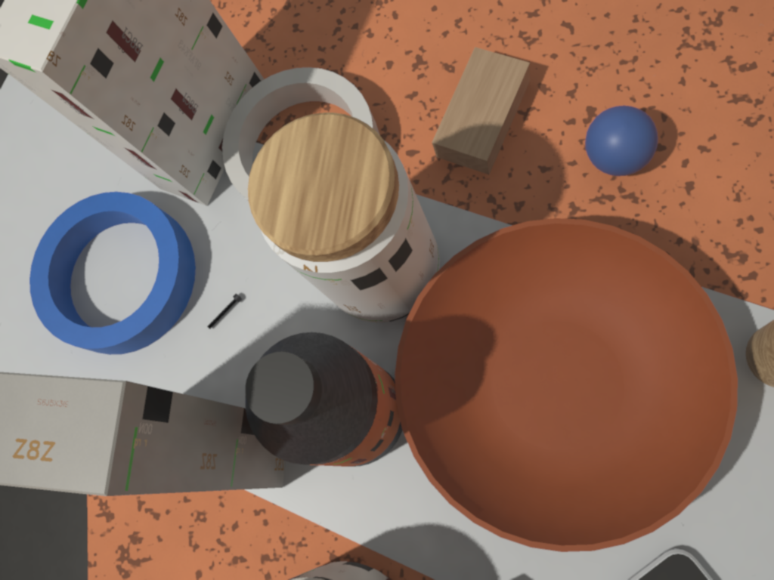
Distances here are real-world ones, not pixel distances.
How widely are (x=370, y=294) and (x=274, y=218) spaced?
0.075m

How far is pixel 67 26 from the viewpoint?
12.97 inches

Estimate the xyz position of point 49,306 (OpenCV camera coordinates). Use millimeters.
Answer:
(-212, 10, 466)

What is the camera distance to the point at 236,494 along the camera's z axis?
1.443 feet

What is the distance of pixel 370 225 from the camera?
312 mm

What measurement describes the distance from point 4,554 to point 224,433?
110.2 centimetres

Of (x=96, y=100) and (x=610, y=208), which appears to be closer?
(x=96, y=100)

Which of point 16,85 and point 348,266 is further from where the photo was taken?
point 16,85

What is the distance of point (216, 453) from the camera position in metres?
0.342

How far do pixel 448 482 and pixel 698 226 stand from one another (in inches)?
8.06

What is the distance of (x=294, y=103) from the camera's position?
1.617ft

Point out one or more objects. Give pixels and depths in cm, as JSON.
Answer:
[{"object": "bolt", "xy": [225, 310], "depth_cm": 46.4}, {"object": "block", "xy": [481, 110], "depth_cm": 44.5}]

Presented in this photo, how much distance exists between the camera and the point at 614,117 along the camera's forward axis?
41.0 cm

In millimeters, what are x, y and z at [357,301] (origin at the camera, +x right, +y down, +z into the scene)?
(-15, 6, 387)

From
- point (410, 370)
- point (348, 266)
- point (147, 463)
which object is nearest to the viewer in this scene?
point (147, 463)

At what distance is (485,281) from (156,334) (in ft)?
0.682

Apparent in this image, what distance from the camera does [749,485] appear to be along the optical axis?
0.387 meters

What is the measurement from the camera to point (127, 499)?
452 millimetres
